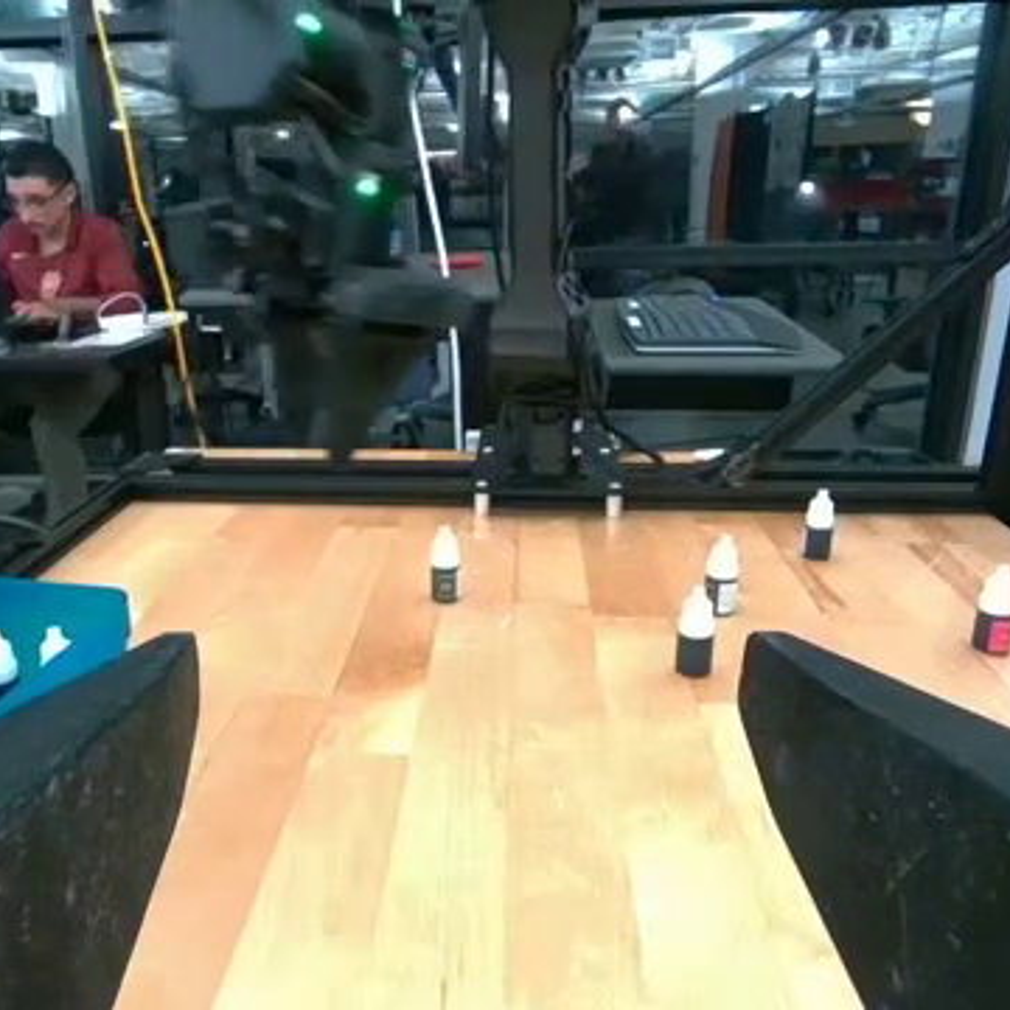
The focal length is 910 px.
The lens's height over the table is 0.253 metres.
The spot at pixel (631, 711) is 0.000 metres above the table.
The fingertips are 0.197 metres off the table.
